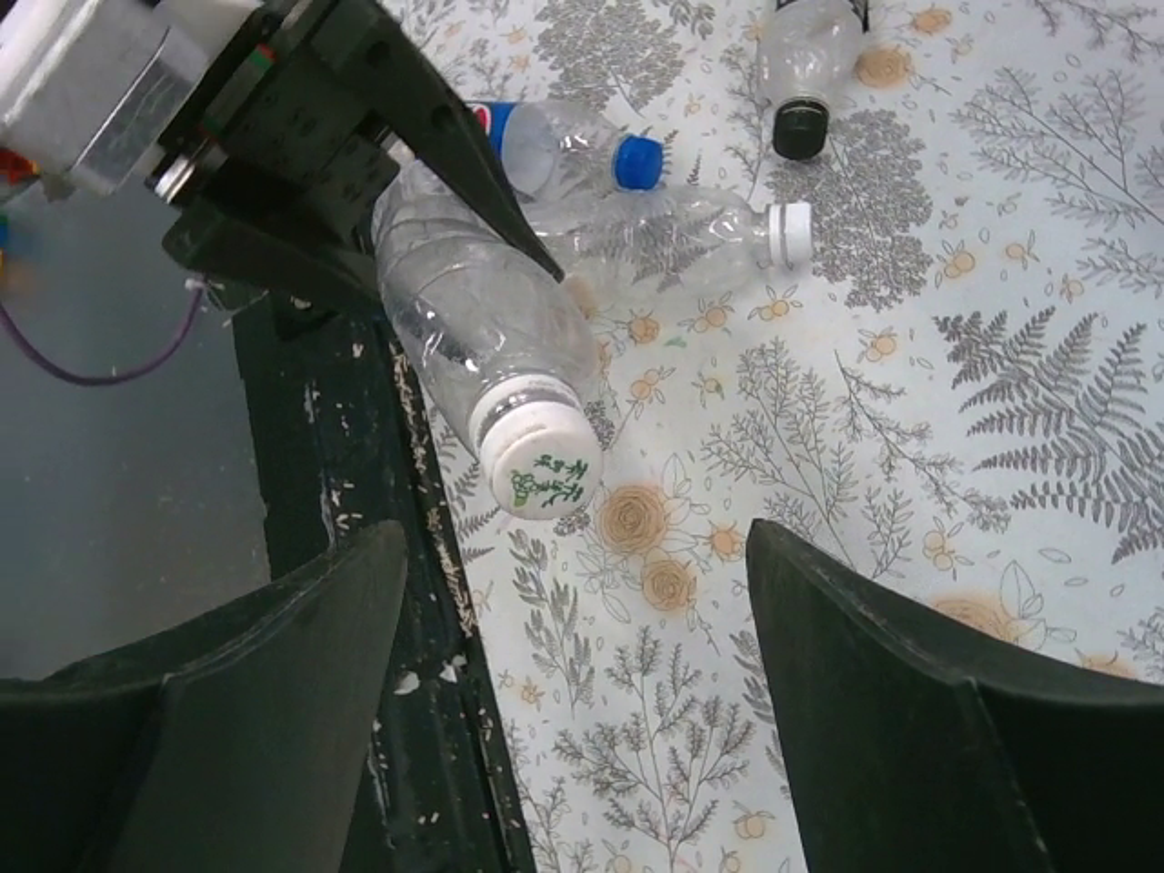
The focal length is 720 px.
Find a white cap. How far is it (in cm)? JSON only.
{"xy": [539, 453], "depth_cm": 17.1}
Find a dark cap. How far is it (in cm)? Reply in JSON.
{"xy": [802, 119], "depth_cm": 39.4}
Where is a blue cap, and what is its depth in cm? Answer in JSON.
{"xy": [641, 153], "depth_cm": 41.8}
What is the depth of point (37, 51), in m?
0.139
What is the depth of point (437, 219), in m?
0.246
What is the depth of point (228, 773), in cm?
7.5
